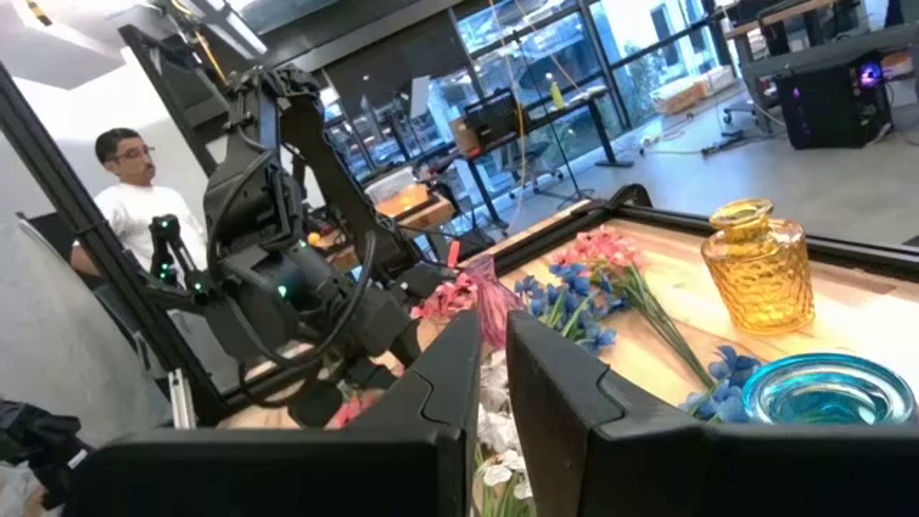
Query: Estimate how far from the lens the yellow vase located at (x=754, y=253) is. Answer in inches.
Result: It's roughly 13.9 in from the lens.
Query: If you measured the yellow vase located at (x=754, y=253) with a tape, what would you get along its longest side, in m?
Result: Roughly 0.108 m.
